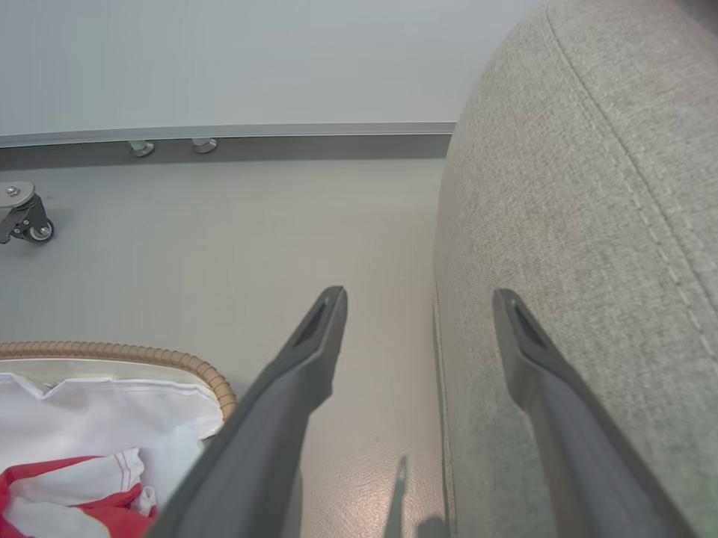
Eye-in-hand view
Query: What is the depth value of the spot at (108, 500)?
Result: 301 mm
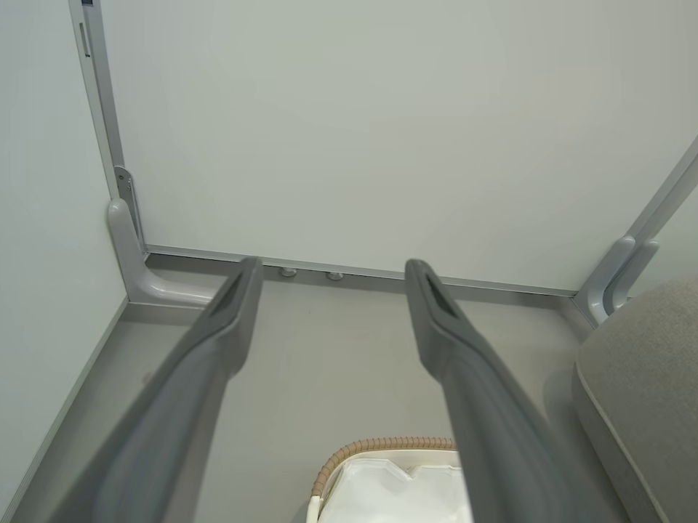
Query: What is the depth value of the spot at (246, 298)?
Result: 85 mm
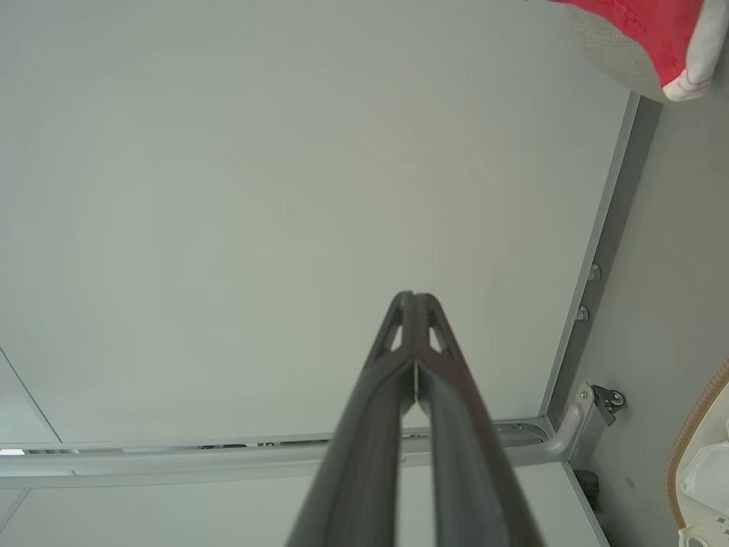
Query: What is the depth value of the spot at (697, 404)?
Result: 356 mm
